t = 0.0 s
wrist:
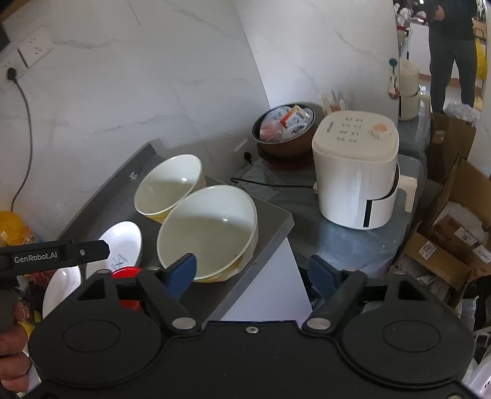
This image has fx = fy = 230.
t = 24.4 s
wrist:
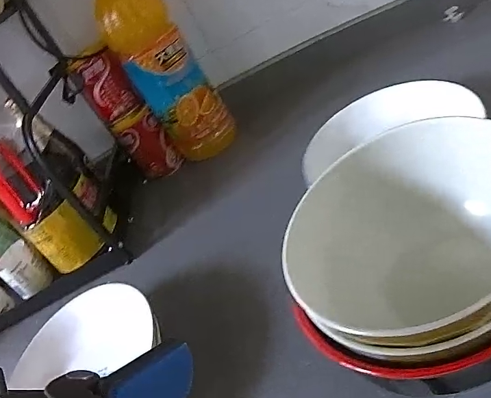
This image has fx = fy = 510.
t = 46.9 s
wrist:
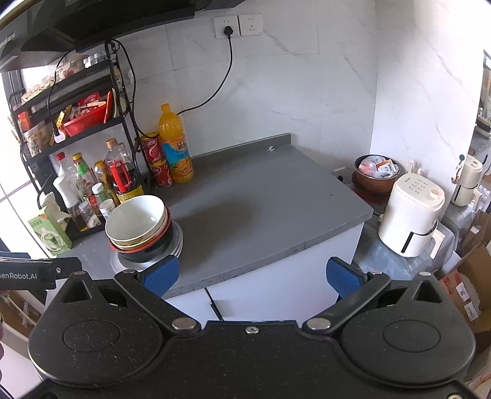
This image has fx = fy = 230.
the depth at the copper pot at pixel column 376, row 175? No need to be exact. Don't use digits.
Nine hundred twenty-nine millimetres
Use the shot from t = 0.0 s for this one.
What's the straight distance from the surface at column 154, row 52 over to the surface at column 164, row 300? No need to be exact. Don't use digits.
Seven hundred sixteen millimetres
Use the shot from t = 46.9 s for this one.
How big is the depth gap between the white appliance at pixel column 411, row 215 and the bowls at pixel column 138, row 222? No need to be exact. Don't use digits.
One hundred four millimetres
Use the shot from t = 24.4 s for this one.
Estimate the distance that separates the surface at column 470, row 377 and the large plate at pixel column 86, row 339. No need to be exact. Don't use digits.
Three hundred eighty millimetres
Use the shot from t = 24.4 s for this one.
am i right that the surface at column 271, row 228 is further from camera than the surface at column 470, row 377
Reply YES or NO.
YES
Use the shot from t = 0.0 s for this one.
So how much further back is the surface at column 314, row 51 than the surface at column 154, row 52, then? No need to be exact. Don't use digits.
One hundred six millimetres
